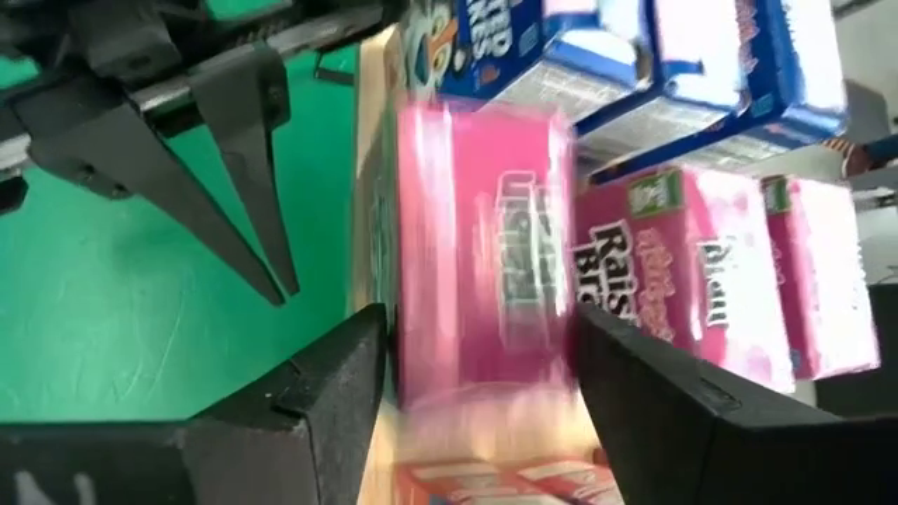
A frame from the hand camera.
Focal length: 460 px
Prompt: Is the fingertip distance to the blurred pink cereal box at x=483, y=267 shorter than 0.72 cm?
Response: no

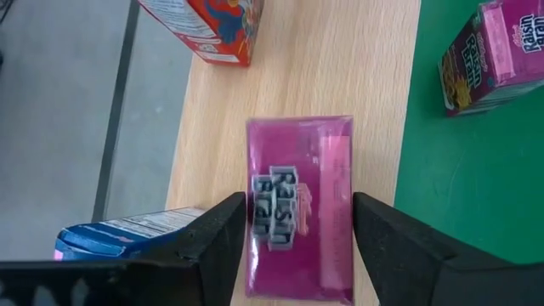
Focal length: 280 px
Prompt: Is the fingertip distance to the blue box at x=128, y=231 shorter than 5.2 cm?
Response: no

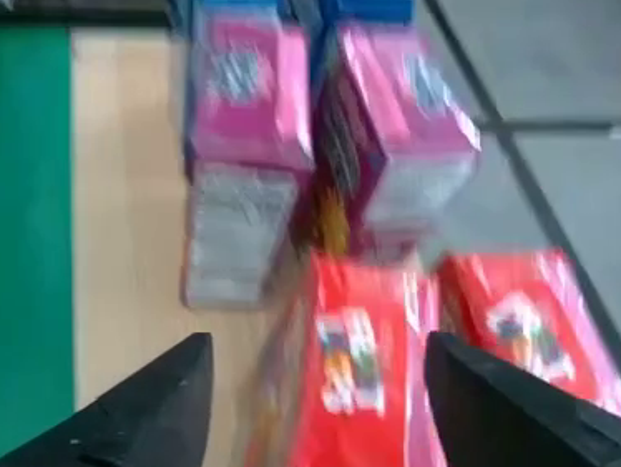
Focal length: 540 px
Prompt: Is the fingertip distance to the red box at x=352, y=381 shorter than 7.9 cm?
Response: yes

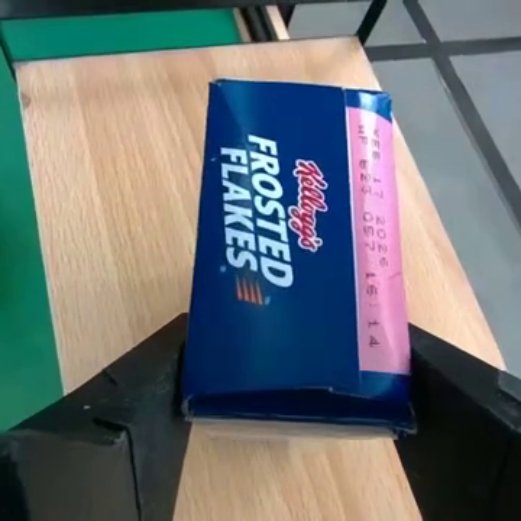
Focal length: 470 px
Prompt: Is the fingertip distance to the blue cereal box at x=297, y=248 shorter than 2 cm?
Response: no

